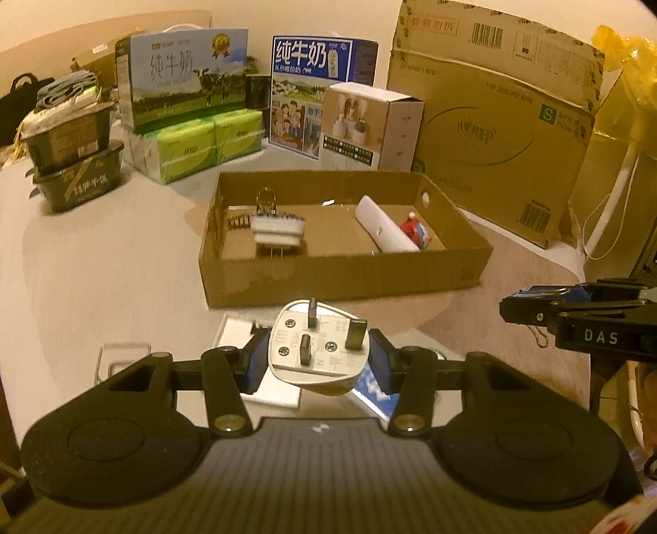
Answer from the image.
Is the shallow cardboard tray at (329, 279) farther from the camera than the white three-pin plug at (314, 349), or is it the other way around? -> Probably the shallow cardboard tray.
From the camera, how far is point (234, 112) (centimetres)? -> Around 60.6 centimetres.
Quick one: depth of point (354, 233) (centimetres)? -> It's 44.0 centimetres away.
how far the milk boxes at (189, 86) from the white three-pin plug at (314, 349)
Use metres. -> Best guess: 0.592 metres.
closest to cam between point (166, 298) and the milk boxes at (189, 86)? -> Point (166, 298).
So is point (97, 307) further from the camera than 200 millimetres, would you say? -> Yep.
